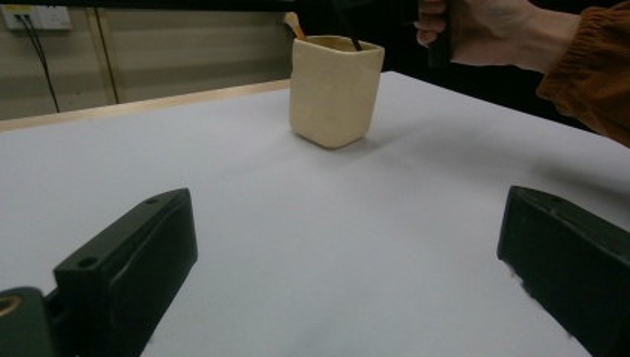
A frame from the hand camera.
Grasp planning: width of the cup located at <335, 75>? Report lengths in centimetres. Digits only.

9.9

